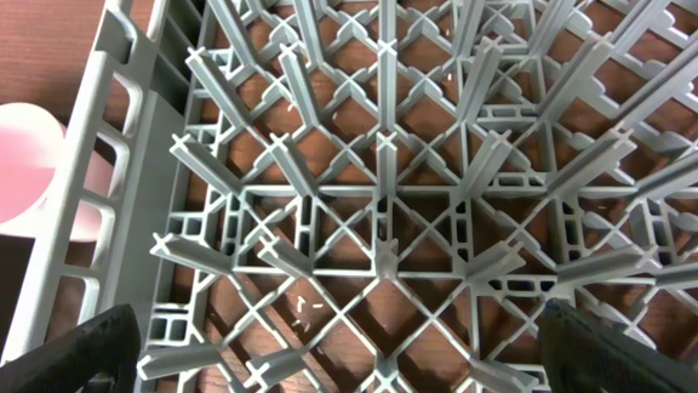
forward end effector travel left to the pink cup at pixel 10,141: 14.8 cm.
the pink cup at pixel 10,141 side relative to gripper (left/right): Left.
